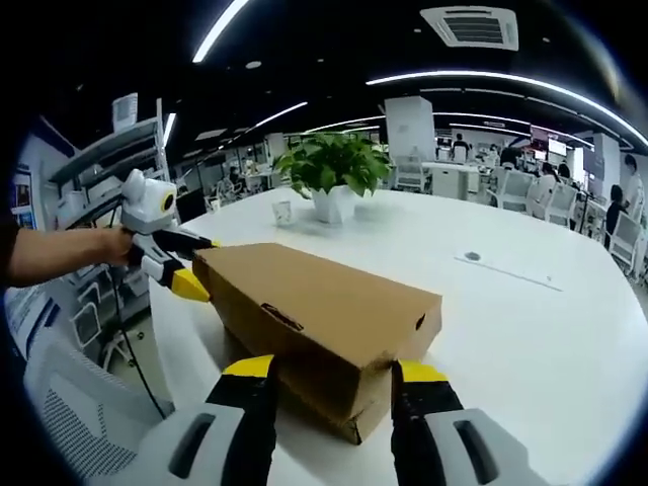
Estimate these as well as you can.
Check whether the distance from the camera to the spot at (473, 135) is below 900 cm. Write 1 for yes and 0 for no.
1

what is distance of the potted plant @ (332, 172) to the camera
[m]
0.558

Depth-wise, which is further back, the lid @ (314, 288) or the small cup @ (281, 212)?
small cup

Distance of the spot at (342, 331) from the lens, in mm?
107

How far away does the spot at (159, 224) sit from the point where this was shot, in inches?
8.5

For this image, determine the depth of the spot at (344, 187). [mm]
652

